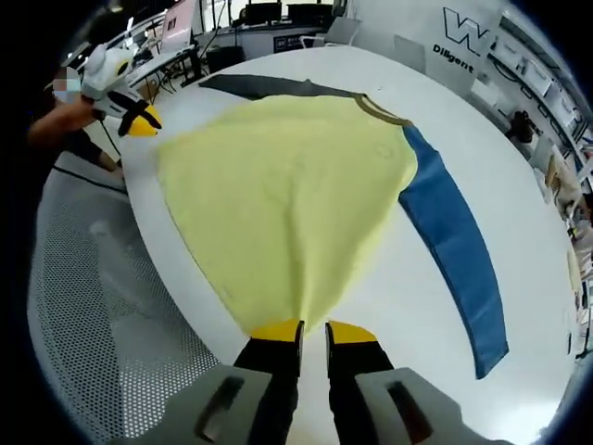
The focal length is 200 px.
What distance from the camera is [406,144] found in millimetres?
273

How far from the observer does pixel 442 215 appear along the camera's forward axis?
226mm

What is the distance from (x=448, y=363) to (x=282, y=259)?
23.4cm

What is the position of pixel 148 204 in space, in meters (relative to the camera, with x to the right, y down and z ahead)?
(-0.229, -0.040, 0.211)

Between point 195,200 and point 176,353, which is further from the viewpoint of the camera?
point 195,200

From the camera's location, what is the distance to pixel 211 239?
0.195 meters

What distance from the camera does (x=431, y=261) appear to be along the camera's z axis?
0.649 ft

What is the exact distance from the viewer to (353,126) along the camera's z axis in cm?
28.3

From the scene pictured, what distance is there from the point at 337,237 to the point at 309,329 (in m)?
0.095

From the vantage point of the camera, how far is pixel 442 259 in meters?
0.199

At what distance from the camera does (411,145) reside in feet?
0.897

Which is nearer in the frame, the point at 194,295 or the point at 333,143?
the point at 194,295

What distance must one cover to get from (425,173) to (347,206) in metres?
0.144

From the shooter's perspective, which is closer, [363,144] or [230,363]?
[230,363]

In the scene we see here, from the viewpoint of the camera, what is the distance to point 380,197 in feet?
0.736

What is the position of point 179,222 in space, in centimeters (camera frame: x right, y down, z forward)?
(-15.7, -1.3, 20.2)

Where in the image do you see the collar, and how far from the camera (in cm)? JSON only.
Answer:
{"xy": [384, 111], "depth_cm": 32.3}

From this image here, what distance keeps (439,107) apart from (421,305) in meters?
0.582
